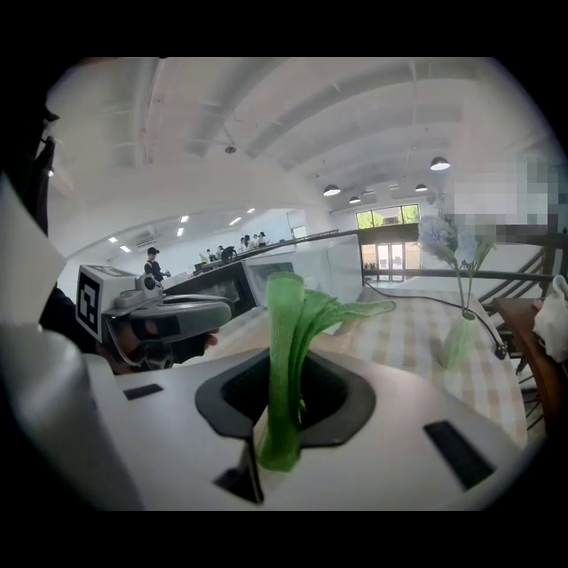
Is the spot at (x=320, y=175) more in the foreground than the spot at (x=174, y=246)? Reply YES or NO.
NO
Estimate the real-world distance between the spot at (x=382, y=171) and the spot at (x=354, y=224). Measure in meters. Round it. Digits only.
2.7
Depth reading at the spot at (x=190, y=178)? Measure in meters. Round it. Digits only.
1.9
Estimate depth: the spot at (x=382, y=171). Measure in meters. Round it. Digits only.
3.5
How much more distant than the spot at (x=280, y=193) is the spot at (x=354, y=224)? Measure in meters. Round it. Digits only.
2.2
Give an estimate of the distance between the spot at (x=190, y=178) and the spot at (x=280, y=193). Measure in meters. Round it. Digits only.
2.5
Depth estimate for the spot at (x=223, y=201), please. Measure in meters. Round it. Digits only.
2.6
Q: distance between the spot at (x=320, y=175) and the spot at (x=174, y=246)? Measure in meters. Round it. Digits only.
5.4
